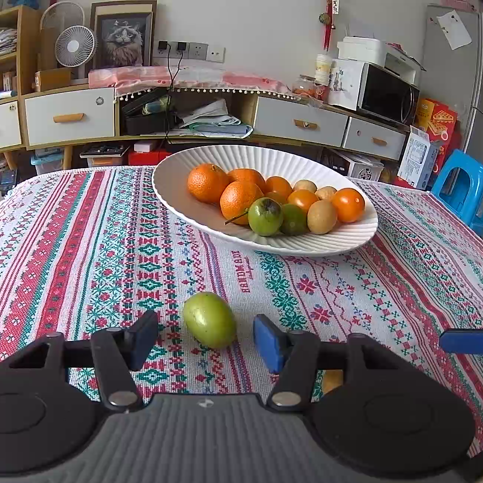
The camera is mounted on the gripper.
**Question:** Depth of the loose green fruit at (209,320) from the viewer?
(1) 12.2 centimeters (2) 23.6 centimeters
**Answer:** (1) 12.2 centimeters

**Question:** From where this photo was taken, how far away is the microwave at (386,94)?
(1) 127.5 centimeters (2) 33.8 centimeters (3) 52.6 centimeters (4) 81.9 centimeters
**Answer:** (4) 81.9 centimeters

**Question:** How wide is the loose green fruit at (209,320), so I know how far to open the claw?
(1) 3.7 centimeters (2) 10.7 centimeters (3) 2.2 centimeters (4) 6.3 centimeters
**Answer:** (3) 2.2 centimeters

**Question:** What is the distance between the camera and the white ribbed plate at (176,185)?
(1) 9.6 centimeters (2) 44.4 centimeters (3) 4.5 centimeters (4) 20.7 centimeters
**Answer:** (4) 20.7 centimeters

